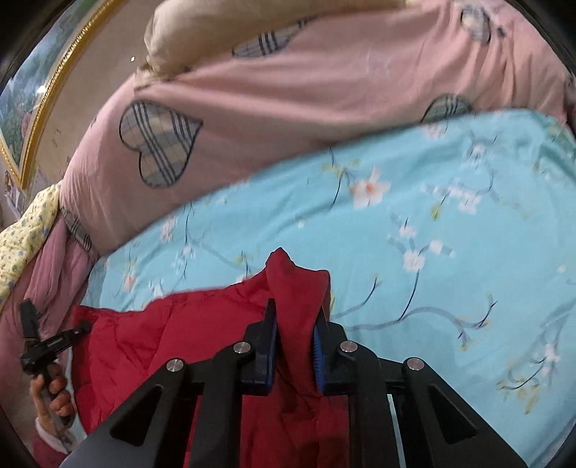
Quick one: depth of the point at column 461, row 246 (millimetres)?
196 mm
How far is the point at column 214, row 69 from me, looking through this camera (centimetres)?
27.4 cm
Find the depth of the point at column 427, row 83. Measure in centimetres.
24.8 cm
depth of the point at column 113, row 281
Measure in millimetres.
501 mm
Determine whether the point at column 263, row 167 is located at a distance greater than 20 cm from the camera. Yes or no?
Yes
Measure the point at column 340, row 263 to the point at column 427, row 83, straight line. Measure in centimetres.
34.6 cm
